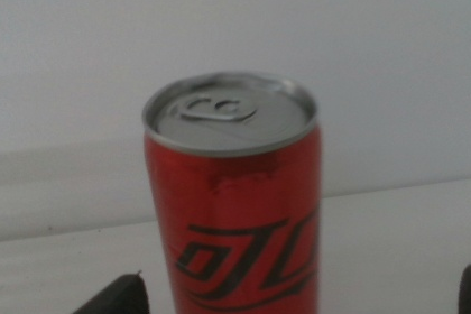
How far do I need to slide sideways to line up with the can at (x=236, y=222)?
Left by 22 mm

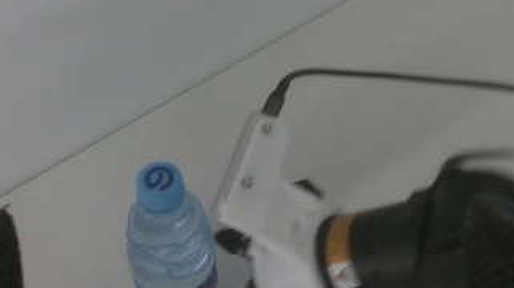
How far do I need to slide sideways to line up with the cap at (x=162, y=183)?
Left by 41 mm

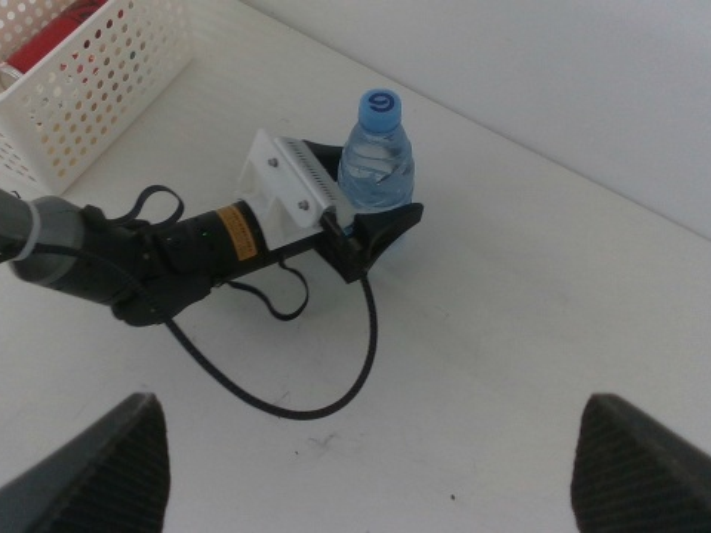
How far do I need to slide sideways to line up with the bottle?
Right by 25 mm

